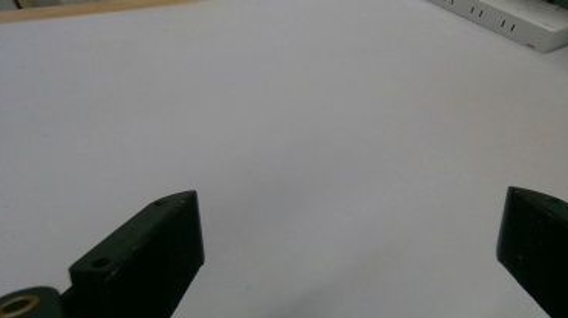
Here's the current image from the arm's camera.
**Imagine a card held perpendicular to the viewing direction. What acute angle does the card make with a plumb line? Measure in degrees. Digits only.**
43

